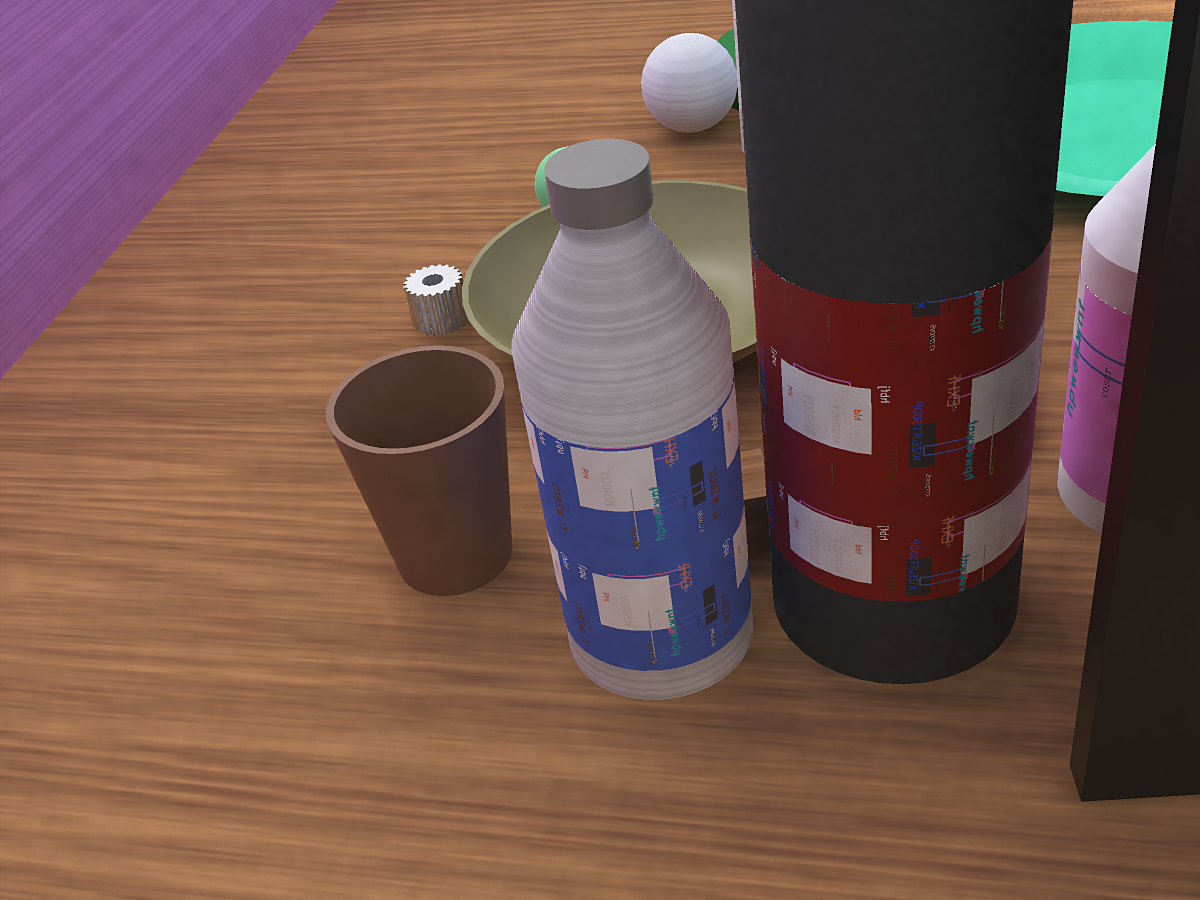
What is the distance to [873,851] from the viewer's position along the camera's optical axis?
1.382 ft

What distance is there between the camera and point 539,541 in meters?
0.552

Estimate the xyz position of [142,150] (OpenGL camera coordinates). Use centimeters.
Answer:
(-31.1, 20.4, -93.4)

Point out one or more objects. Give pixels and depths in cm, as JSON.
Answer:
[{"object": "bottle", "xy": [634, 436], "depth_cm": 40.7}, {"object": "cup", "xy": [436, 483], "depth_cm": 48.9}]

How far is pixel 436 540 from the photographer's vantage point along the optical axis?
510mm

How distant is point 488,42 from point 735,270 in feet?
1.261

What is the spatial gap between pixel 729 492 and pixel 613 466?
4.7 centimetres

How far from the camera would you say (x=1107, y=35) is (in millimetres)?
817

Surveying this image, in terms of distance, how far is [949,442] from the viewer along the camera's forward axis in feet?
1.333

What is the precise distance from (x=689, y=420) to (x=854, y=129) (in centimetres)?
10.3

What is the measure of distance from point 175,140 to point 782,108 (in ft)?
2.361

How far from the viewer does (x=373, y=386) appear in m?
0.525

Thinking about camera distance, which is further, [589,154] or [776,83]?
[589,154]

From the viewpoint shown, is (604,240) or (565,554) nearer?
(604,240)

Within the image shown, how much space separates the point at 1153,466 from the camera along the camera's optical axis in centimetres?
34.0

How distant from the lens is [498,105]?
887 millimetres

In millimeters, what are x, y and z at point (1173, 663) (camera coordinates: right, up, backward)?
(160, -60, -383)

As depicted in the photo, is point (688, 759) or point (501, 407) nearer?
point (688, 759)
